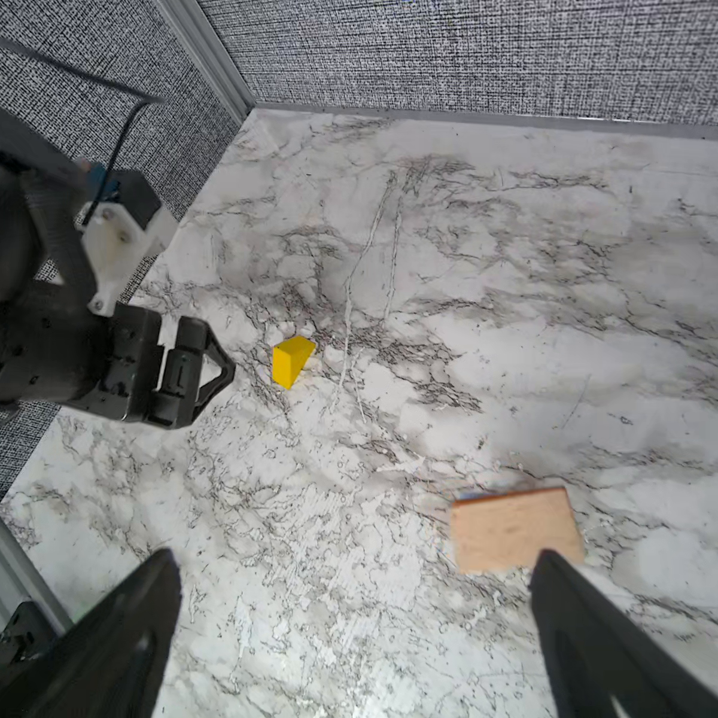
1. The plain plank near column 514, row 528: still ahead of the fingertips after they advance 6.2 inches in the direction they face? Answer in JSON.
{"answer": false}
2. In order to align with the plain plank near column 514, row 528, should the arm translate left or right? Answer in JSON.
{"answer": "right"}
